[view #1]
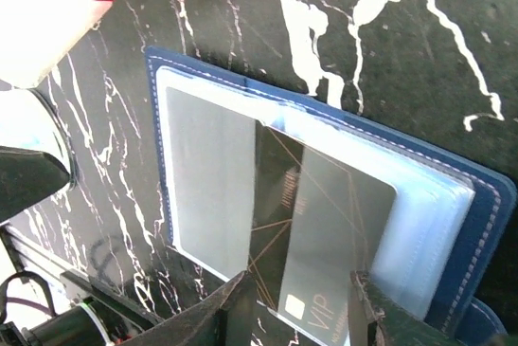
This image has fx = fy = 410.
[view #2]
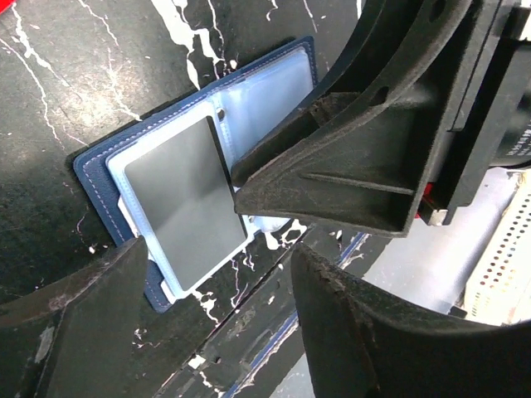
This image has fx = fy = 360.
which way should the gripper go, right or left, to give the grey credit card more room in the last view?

right

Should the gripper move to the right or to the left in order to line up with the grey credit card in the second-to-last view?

right

